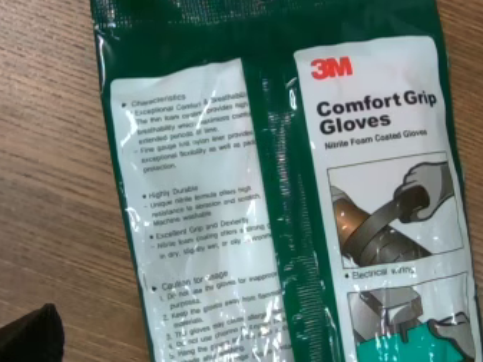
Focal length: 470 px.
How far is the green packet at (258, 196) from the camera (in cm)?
18.4
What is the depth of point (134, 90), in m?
0.18
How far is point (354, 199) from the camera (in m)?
0.18
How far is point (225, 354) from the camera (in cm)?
17.5
